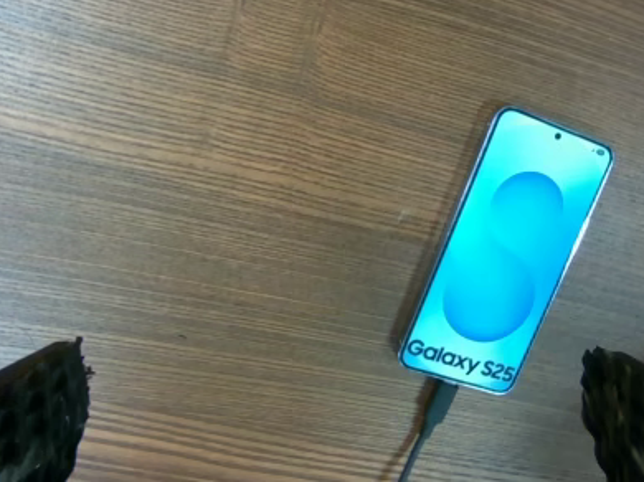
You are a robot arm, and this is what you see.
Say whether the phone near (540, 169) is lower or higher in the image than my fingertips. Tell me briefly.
In the image, the phone near (540, 169) appears higher than the fingertips.

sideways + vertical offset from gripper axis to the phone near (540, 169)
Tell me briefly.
Move 10.0 cm right and 4.0 cm down.

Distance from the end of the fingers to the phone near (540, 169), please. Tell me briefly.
Looks like 20.9 cm.

